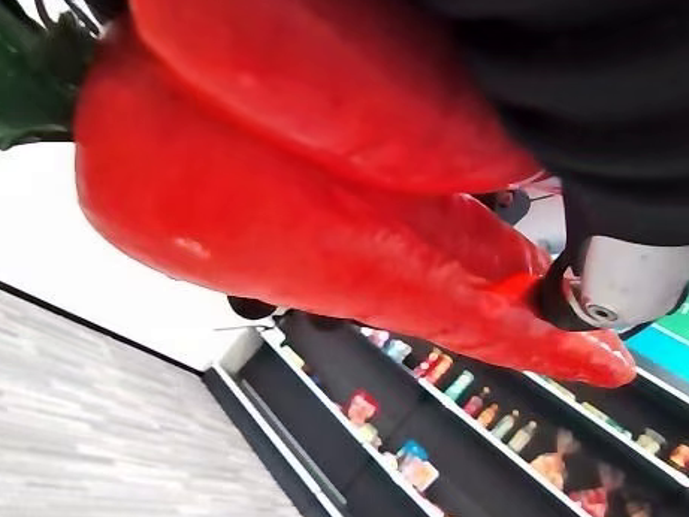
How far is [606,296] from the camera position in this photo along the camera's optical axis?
103mm

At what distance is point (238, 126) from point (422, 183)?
1.18 inches

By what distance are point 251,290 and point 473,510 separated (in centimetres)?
239.4

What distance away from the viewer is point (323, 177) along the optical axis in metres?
0.071

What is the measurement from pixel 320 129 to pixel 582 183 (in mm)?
40

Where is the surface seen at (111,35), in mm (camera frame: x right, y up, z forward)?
(-33, 31, 63)

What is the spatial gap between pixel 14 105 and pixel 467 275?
0.090 meters

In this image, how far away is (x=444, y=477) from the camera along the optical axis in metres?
2.196

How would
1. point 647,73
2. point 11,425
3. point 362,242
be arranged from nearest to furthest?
point 647,73, point 362,242, point 11,425

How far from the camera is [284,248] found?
74 millimetres

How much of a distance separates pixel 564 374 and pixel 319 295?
108mm

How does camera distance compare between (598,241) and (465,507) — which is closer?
(598,241)

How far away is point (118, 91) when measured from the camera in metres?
0.062

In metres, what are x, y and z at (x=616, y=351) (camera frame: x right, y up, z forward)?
(0.095, -0.033, 0.167)

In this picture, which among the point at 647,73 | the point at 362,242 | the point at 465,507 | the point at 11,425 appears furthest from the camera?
the point at 465,507

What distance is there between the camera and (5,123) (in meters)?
0.064

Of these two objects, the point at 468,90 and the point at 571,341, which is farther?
the point at 571,341

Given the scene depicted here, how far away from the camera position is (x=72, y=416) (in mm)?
1584

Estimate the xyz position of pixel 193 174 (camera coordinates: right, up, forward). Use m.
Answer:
(-0.022, 0.012, 0.065)

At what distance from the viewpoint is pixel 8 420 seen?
1.328 m

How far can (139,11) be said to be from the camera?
5.4 centimetres

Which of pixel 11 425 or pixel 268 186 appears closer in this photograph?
pixel 268 186
